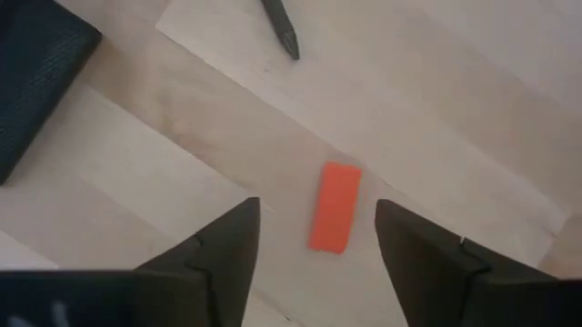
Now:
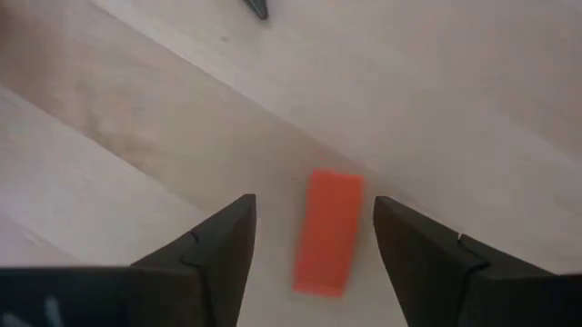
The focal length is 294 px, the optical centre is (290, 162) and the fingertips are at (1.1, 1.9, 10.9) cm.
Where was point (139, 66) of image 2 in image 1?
[204, 85]
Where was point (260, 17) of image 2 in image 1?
[293, 58]
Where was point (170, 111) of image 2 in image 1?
[225, 118]
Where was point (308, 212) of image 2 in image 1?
[322, 192]
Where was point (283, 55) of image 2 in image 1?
[308, 85]
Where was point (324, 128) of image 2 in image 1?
[333, 134]
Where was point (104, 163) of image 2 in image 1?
[174, 153]
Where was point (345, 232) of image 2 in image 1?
[347, 208]
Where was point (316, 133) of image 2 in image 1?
[328, 138]
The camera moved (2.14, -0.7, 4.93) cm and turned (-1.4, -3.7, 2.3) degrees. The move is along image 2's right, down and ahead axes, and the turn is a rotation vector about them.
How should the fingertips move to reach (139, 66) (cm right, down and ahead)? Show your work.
In image 1: (204, 85)
Lens distortion: small
Corrected for the turn = (204, 85) rotated by (1.4, 3.7, -2.3) degrees = (221, 82)
Parallax in x = 221 - 139 = 82 px
Pixels from centre = 221 - 290 = -69 px
Depth = (focal length · move right - pixels from centre · move ahead) / parallax = (294 · 2.14 - (-69) · 4.93) / 82 = (629.16 - (-340.17)) / 82 = 969.33 / 82 = 11.8 cm
Right of the camera = (x - centre x) · depth / focal length = (139 - 290) · 11.8 / 294 = -6.1 cm
Down from the camera = (y - centre y) · depth / focal length = (66 - 162) · 11.8 / 294 = -3.9 cm
From the fingertips = (right, down, depth) - fingertips = (-6.1, -3.9, 11.8) - (1.1, 1.9, 10.9) = (-7.2, -5.8, 0.9) cm
Between the fingers? no
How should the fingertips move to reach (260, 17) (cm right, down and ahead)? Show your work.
In image 1: (293, 58)
Lens distortion: small
Corrected for the turn = (293, 58) rotated by (1.4, 3.7, -2.3) degrees = (308, 49)
Parallax in x = 308 - 260 = 48 px
Pixels from centre = 308 - 290 = 18 px
Depth = (focal length · move right - pixels from centre · move ahead) / parallax = (294 · 2.14 - 18 · 4.93) / 48 = (629.16 - 88.74) / 48 = 540.42 / 48 = 11.3 cm
Right of the camera = (x - centre x) · depth / focal length = (260 - 290) · 11.3 / 294 = -1.2 cm
Down from the camera = (y - centre y) · depth / focal length = (17 - 162) · 11.3 / 294 = -5.6 cm
From the fingertips = (right, down, depth) - fingertips = (-1.2, -5.6, 11.3) - (1.1, 1.9, 10.9) = (-2.3, -7.5, 0.4) cm
Between the fingers? no
